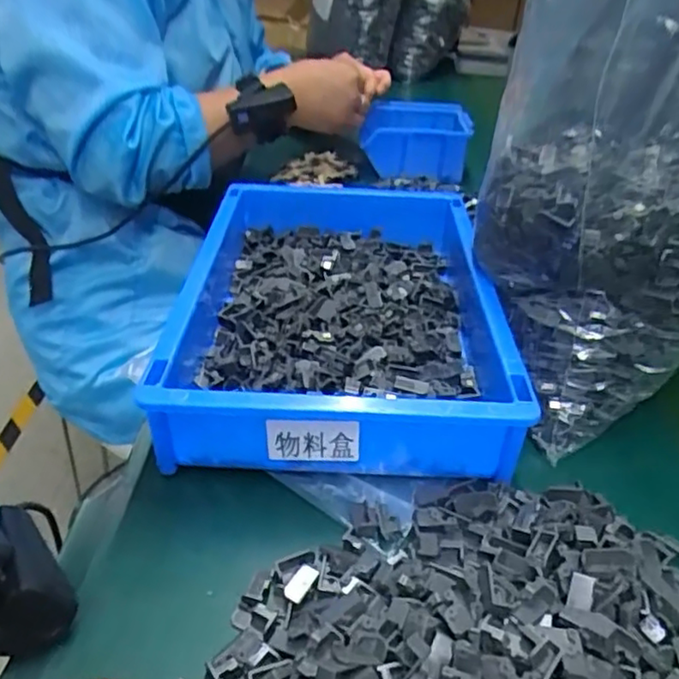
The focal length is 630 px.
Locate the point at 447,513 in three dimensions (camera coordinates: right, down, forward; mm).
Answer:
(57, 93, 336)

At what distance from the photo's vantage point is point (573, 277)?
1.226 feet

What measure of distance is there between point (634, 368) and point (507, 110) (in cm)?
18.2

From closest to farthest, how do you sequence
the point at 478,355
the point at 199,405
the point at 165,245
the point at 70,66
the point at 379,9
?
the point at 199,405, the point at 478,355, the point at 70,66, the point at 165,245, the point at 379,9

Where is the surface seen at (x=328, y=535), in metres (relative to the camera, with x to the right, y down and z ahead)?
(-0.006, 0.104, 0.334)

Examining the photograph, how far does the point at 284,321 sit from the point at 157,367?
121 millimetres

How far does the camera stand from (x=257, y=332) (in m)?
0.444

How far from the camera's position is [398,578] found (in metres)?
0.296

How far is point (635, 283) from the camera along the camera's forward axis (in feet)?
1.228

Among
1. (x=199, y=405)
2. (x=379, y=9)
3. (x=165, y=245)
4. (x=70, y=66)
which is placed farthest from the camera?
(x=379, y=9)

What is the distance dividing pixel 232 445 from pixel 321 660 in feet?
0.410

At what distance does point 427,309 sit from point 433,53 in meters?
0.983

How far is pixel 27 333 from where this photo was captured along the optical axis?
79.4 centimetres

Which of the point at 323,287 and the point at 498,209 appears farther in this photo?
the point at 323,287

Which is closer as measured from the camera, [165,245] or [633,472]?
[633,472]

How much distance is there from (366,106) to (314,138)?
0.283 ft

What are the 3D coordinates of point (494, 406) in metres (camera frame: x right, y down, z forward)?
(0.079, 0.035, 0.323)

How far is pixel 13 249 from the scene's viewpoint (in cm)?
80.9

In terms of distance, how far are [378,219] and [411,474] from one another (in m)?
0.298

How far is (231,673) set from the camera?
0.874 feet

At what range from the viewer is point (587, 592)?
282 millimetres

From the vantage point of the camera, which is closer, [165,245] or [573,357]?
[573,357]

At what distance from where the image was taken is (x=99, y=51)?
0.629 m
